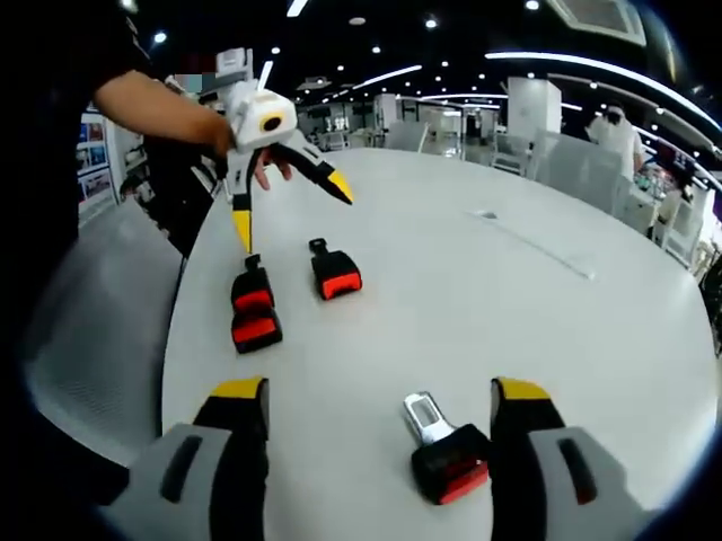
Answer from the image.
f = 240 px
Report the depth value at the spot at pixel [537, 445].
0.040 m

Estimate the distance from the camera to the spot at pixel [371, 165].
0.977 m

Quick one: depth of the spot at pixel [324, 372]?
0.196 m

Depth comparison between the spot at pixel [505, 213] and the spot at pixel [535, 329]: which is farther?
the spot at pixel [505, 213]

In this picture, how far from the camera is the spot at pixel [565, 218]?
0.464 m

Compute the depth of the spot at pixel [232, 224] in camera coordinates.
0.523 m

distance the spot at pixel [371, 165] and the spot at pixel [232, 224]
0.682 m

